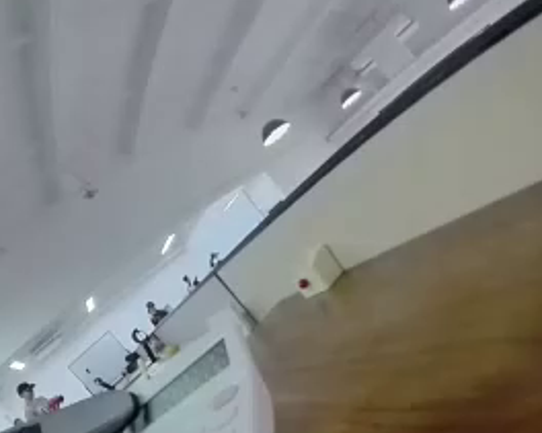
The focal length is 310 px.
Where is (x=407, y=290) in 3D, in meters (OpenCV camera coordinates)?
(0.247, 0.119, 0.533)

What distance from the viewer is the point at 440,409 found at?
0.24 meters

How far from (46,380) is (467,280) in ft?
19.56

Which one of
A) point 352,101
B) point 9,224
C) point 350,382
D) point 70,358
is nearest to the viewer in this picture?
point 350,382

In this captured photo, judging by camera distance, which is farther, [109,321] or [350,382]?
[109,321]

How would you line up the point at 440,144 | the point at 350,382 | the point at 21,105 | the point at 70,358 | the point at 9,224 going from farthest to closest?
the point at 70,358, the point at 9,224, the point at 21,105, the point at 440,144, the point at 350,382

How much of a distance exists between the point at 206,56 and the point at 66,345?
5.12 meters

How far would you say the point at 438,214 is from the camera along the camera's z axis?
69.0cm

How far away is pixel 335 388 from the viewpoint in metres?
0.40

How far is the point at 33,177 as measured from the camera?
3.49 metres

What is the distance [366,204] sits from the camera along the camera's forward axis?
800mm

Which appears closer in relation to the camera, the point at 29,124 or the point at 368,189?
the point at 368,189

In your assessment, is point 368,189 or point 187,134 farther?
point 187,134

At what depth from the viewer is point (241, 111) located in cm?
564.6

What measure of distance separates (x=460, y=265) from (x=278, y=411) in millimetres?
385

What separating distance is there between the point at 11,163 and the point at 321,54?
4889 mm

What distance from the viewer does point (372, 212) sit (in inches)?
31.45

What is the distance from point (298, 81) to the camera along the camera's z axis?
19.003 ft

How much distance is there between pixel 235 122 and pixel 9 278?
176.34 inches

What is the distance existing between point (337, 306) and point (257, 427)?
0.64m

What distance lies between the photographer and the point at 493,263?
0.41 m

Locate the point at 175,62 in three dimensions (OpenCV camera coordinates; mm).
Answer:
(-1160, -2054, 4035)

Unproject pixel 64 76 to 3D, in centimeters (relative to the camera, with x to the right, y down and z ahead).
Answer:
(-208.6, -164.3, 301.3)
